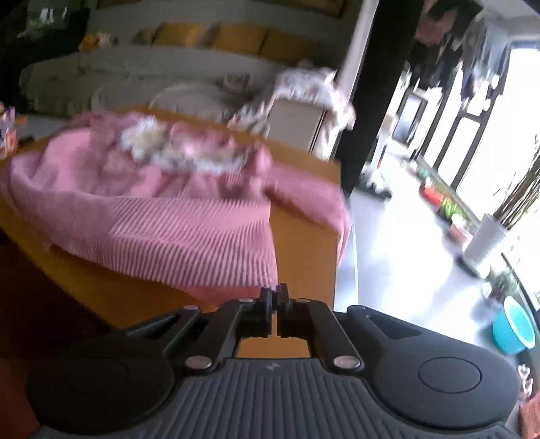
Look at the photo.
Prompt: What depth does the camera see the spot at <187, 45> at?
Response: Approximately 149.4 centimeters.

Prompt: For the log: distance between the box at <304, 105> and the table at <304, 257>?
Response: About 87.7 centimeters.

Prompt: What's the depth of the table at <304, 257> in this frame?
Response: Approximately 28.2 centimeters.

